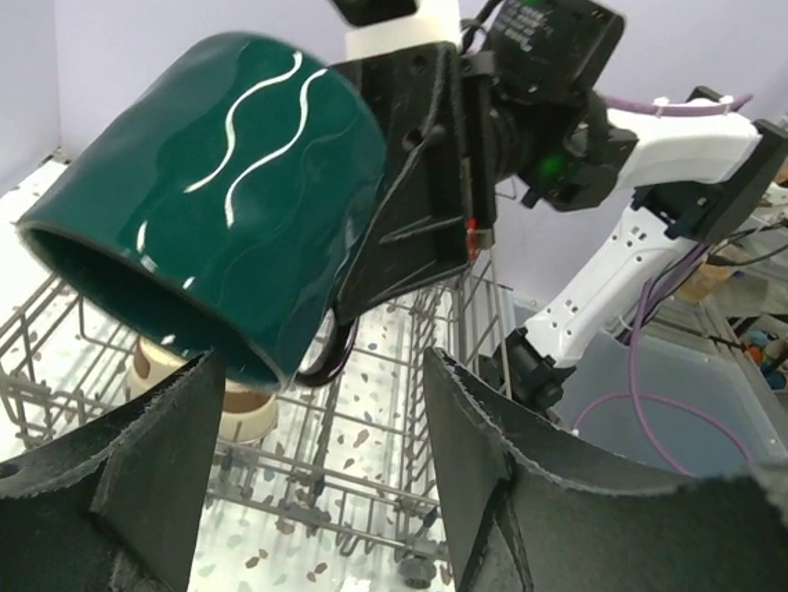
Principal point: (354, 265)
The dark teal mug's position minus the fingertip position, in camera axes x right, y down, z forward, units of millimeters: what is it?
(-26, -34, -22)

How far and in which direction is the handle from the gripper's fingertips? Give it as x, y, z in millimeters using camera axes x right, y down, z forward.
(0, 12, 56)

